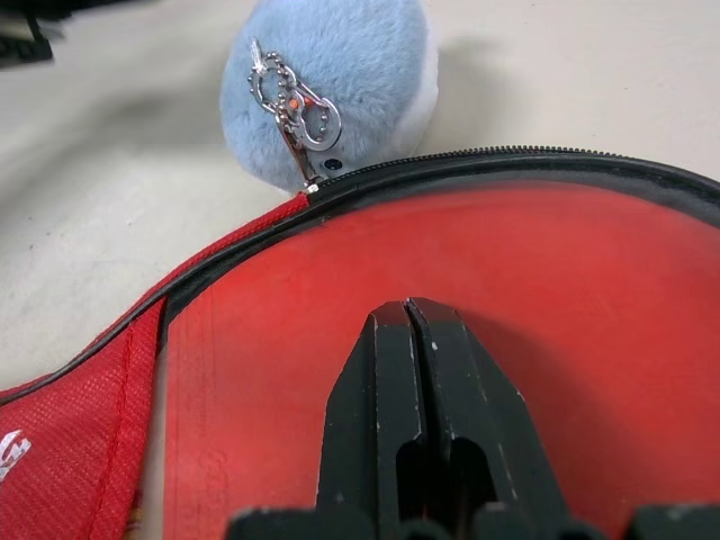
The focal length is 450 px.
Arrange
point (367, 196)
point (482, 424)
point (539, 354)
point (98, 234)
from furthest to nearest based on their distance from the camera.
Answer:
point (98, 234) → point (367, 196) → point (539, 354) → point (482, 424)

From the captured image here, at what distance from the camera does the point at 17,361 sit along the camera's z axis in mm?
158

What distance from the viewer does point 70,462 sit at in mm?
109

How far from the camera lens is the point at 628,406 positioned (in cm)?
8.5

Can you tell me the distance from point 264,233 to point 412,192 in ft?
0.145

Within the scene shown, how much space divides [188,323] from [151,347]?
0.49 inches

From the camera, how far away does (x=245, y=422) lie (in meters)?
0.102

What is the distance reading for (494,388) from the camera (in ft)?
0.220

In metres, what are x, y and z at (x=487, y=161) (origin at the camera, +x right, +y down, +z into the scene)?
(0.037, -0.030, 0.123)

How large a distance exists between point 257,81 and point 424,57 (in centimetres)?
4.9

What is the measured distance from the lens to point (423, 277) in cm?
11.1

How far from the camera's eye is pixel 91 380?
124 mm

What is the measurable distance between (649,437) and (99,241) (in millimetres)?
200

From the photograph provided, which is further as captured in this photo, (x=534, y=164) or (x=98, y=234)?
(x=98, y=234)

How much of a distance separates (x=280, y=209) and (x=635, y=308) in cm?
9.3

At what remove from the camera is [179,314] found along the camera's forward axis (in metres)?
0.128

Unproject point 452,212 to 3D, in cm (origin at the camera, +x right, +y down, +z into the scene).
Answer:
(2.7, -1.6, 12.1)

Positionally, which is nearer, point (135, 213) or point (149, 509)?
point (149, 509)

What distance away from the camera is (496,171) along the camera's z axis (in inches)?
4.89

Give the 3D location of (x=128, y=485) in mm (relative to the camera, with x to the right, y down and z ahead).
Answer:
(-53, 51, 104)

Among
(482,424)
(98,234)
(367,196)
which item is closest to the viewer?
(482,424)

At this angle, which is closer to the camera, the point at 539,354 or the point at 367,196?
the point at 539,354

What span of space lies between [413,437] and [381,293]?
0.054 meters
